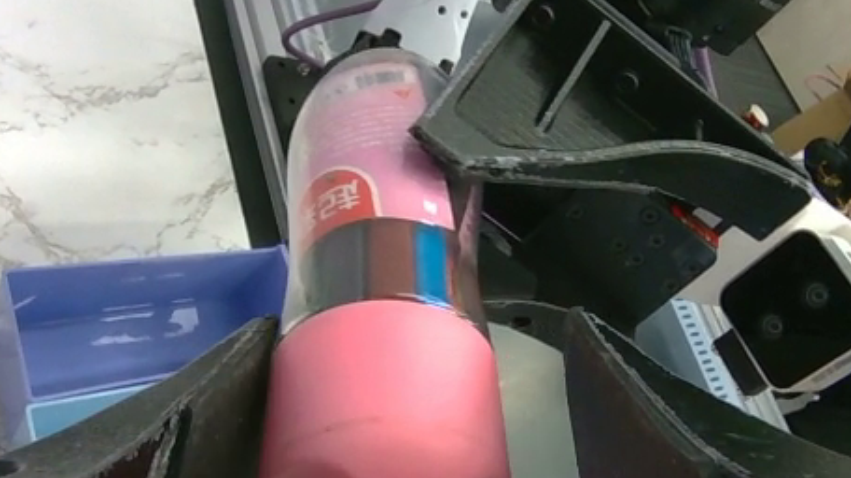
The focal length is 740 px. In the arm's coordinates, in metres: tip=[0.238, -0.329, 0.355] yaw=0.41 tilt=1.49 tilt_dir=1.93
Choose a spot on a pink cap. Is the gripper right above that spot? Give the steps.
Pink cap: pixel (381, 428)
Spot straight below the gripper: (418, 333)
Offset right in the picture ~ -0.021 m
Offset up in the picture ~ -0.030 m
Picture right, in the arm's axes = (cos(yaw), sin(yaw)) = (cos(0.41), sin(0.41)) = (0.917, 0.399)
Picture up, in the arm's axes = (-sin(yaw), cos(yaw)) = (-0.399, 0.917)
Move = offset right * picture right + offset up * picture up = -0.021 * (0.917, 0.399) + (-0.030) * (-0.399, 0.917) = (-0.007, -0.036) m
New position = tip + move = (0.238, -0.329) + (-0.007, -0.036) = (0.231, -0.365) m
Distance to move = sqrt((-0.007)**2 + (-0.036)**2) = 0.037 m
Lined up (within 0.02 m)? 0.037 >= 0.02, so no
